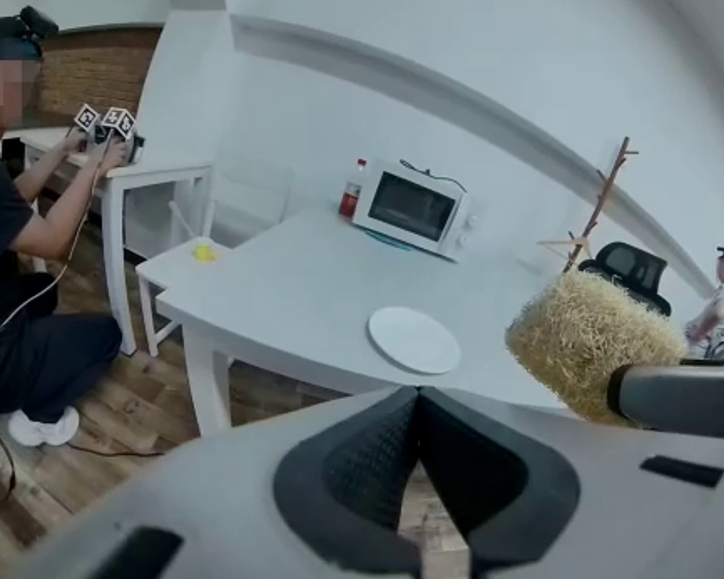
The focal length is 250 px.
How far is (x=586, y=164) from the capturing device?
0.933 metres

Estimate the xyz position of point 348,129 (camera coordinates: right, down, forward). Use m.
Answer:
(-0.092, -0.786, 1.119)

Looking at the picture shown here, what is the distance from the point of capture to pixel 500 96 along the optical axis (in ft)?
2.786

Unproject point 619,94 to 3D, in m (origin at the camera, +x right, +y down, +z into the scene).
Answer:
(1.375, -1.077, 0.687)

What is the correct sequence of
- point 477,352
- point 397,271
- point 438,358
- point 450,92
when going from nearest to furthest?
1. point 438,358
2. point 477,352
3. point 397,271
4. point 450,92

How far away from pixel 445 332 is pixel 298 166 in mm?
1160

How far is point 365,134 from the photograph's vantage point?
1.120 m

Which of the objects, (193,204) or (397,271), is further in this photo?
(193,204)

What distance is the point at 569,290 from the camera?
0.341ft

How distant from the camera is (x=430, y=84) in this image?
38.45 inches

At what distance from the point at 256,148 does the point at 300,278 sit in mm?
1121

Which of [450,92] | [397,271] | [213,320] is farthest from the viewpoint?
[450,92]

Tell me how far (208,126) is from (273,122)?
0.374 m

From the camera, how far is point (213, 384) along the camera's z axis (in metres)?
0.376

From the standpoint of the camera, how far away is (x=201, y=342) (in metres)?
0.320

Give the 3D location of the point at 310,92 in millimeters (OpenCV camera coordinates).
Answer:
(-300, -965, 1059)

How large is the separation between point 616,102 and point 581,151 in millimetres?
417

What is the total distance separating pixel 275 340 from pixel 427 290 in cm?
38.3

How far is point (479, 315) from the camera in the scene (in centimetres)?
54.3

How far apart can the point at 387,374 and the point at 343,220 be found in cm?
70.5

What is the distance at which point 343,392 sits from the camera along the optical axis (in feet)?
1.054

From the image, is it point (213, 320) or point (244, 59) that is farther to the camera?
point (244, 59)

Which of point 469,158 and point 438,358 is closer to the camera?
point 438,358
